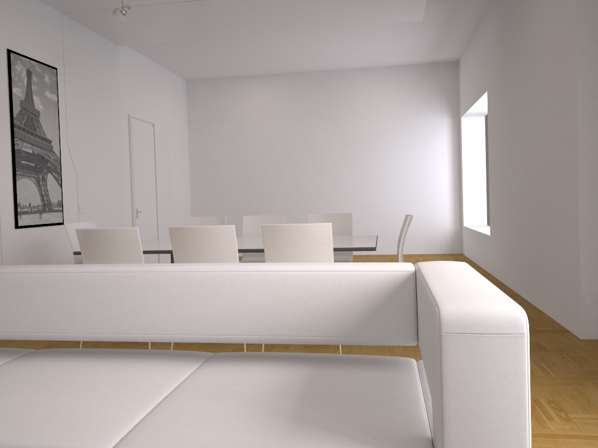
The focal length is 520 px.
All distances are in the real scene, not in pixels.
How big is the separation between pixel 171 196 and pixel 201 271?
25.7 feet

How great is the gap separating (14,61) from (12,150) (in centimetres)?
89

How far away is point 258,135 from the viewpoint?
1002cm

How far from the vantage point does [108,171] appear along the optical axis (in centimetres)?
694

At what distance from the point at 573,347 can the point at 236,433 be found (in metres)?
3.15

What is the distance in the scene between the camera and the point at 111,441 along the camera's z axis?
1249 millimetres

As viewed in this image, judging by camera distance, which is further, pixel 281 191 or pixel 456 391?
pixel 281 191

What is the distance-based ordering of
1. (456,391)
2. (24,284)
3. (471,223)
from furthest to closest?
1. (471,223)
2. (24,284)
3. (456,391)

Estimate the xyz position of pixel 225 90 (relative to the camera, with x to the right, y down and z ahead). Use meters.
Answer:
(-1.43, -2.40, 10.10)

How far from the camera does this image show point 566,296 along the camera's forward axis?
161 inches

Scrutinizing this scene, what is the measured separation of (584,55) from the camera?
12.2 ft

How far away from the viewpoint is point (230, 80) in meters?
10.1

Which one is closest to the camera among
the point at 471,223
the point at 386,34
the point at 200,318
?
the point at 200,318

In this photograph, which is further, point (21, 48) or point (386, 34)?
point (386, 34)

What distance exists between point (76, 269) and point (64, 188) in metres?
4.48

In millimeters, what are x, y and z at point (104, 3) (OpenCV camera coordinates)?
(-2162, -2327, 5747)

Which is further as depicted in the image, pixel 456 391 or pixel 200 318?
pixel 200 318

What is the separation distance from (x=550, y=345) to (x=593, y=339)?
0.37 m

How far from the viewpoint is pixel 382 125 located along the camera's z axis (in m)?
9.64

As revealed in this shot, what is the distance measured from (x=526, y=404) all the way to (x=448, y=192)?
8.77 m

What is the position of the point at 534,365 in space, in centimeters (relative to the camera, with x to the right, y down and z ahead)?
(147, 96, 325)

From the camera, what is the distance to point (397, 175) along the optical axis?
9.62 meters

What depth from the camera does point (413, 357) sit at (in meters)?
3.47
